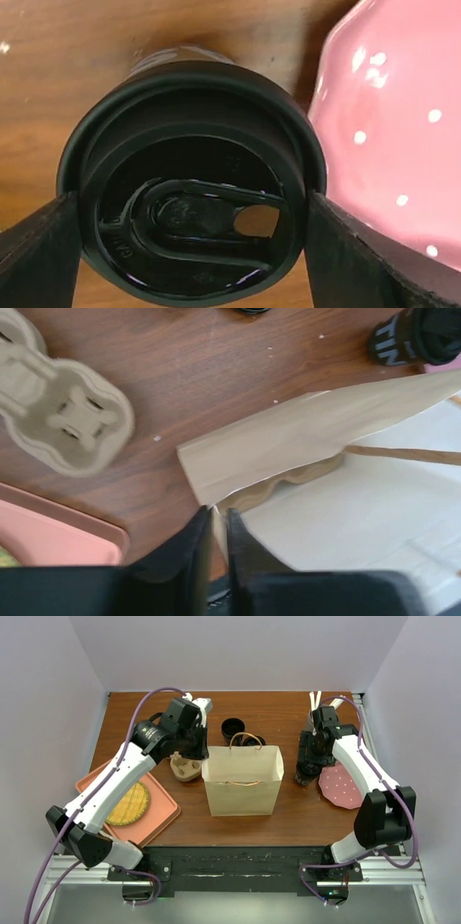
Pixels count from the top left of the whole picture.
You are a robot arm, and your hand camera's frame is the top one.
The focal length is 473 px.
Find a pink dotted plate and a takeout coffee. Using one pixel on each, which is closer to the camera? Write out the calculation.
Pink dotted plate: pixel (452, 100), depth ≈ 24.0 cm
Takeout coffee: pixel (186, 162), depth ≈ 13.8 cm
Depths: 13.8 < 24.0
Closer to the camera: takeout coffee
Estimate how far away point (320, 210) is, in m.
0.128
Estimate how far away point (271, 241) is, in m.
0.149
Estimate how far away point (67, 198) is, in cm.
13.4
